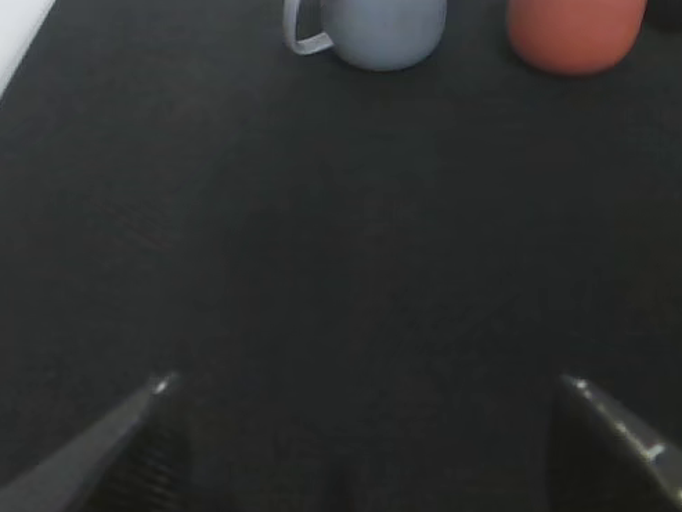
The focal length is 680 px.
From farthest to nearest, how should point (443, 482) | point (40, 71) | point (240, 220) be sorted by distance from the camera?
point (40, 71), point (240, 220), point (443, 482)

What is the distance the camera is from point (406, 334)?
1.091 ft

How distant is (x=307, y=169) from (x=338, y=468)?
187mm

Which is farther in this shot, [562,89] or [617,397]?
[562,89]

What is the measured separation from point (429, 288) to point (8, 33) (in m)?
0.377

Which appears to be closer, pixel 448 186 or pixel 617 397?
pixel 617 397

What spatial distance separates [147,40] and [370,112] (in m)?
0.186

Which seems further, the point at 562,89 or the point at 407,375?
the point at 562,89

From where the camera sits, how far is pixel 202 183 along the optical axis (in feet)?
1.334

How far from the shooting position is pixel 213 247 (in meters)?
0.373

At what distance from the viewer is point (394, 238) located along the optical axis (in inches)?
14.66

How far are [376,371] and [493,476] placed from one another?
0.069 m

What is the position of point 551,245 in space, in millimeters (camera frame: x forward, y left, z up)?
(366, -113, 6)

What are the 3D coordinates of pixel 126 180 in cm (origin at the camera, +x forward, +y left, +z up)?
(41.0, 12.8, 4.5)

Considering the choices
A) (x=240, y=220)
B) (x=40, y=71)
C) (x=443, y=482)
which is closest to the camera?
(x=443, y=482)

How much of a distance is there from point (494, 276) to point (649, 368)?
0.084 meters

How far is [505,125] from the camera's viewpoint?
431 millimetres

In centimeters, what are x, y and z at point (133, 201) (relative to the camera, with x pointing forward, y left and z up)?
(39.8, 12.1, 3.2)

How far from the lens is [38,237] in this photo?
0.383 m

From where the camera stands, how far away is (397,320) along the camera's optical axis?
13.30 inches

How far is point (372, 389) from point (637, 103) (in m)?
0.270

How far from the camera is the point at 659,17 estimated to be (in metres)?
0.492

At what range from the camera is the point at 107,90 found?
0.468 meters
